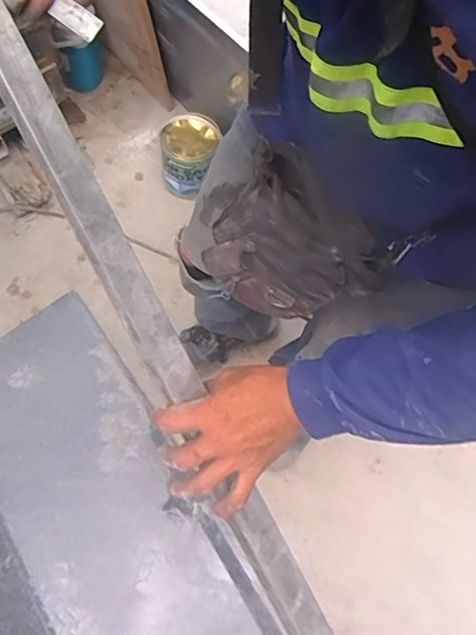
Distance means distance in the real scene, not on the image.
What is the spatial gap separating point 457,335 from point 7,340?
3.760ft

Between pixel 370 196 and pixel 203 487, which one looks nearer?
pixel 370 196

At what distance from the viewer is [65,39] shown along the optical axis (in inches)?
51.36

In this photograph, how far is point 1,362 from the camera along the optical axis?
4.138 feet

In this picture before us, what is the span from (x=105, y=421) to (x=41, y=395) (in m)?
0.162

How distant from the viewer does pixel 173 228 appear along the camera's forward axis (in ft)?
4.668

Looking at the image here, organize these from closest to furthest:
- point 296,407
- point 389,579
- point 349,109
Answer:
point 349,109
point 296,407
point 389,579

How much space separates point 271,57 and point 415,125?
4.43 inches

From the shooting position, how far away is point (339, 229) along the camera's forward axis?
0.500 meters

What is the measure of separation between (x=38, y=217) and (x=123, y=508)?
0.768m

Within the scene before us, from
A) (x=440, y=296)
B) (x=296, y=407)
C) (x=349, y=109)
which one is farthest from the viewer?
(x=440, y=296)

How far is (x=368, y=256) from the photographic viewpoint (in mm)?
536

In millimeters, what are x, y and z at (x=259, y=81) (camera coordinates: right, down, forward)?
(18, -184, 376)

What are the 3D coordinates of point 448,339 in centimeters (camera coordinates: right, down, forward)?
(14.9, 0.9, 41.1)

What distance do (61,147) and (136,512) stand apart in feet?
3.030

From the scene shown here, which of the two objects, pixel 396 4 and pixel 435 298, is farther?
pixel 435 298

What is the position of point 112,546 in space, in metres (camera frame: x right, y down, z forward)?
(-0.265, 0.443, 1.180)

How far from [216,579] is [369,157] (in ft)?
3.310

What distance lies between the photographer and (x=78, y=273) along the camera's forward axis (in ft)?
4.429

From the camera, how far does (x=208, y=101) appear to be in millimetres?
1519

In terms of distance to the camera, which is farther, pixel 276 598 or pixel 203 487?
pixel 276 598

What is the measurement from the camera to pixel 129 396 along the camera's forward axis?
4.151ft

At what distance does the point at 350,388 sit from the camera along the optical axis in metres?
0.465
